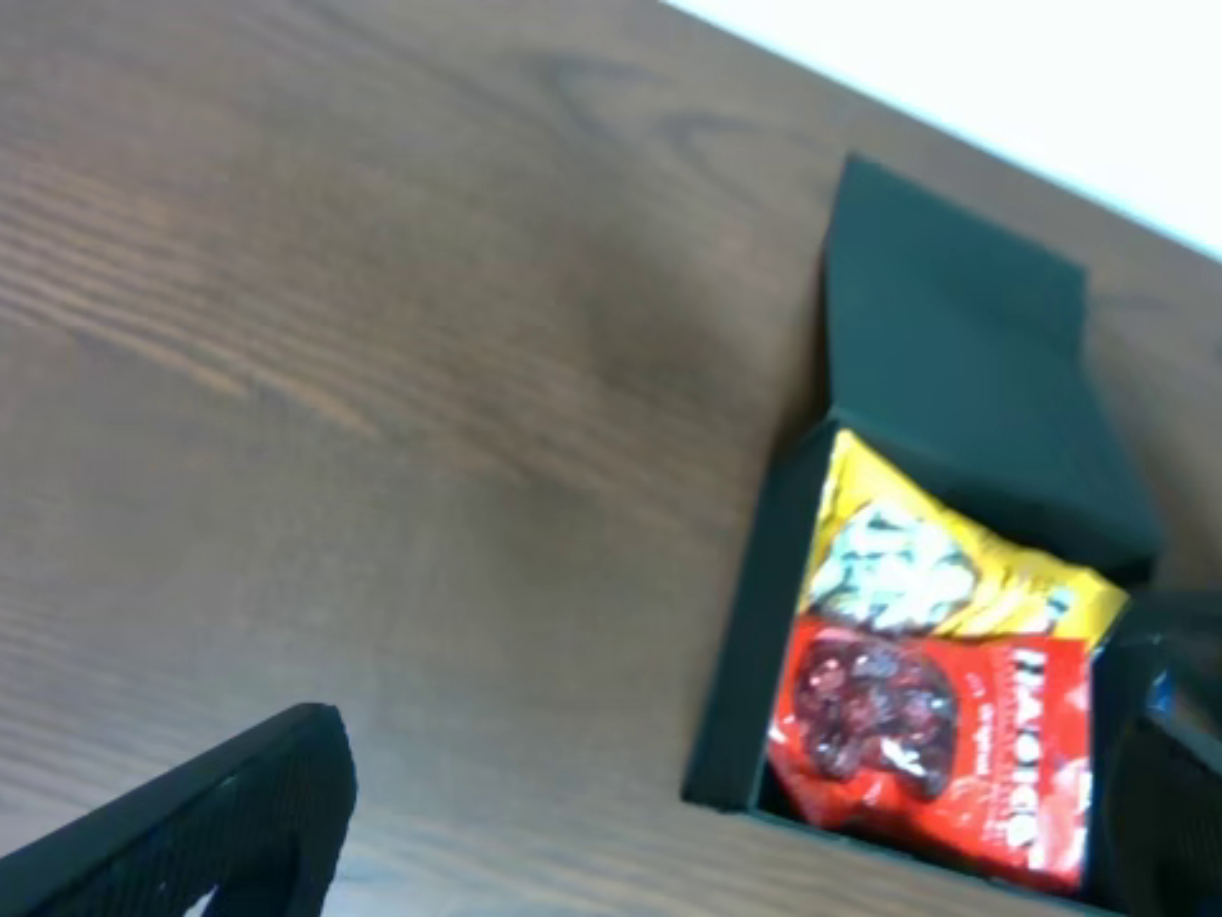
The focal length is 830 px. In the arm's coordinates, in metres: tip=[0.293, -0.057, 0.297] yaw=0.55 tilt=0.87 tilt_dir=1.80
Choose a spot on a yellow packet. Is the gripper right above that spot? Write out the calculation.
Yellow packet: at (912, 571)
Spot straight below the gripper: (477, 762)
Error right in the picture ≈ 0.188 m
Error up in the picture ≈ 0.089 m
Picture right, in the arm's axes = (cos(yaw), sin(yaw)) = (cos(0.55), sin(0.55)) = (0.853, 0.523)
Picture up, in the arm's axes = (-sin(yaw), cos(yaw)) = (-0.523, 0.853)
Move = error right × picture right + error up × picture up = 0.188 × (0.853, 0.523) + 0.089 × (-0.523, 0.853) = (0.114, 0.174) m
Target = tip + move = (0.293, -0.057) + (0.114, 0.174) = (0.407, 0.117) m
Distance to move = √(0.114² + 0.174²) = 0.208 m
Lined up (within 0.02 m)? 0.208 ≥ 0.02, so no
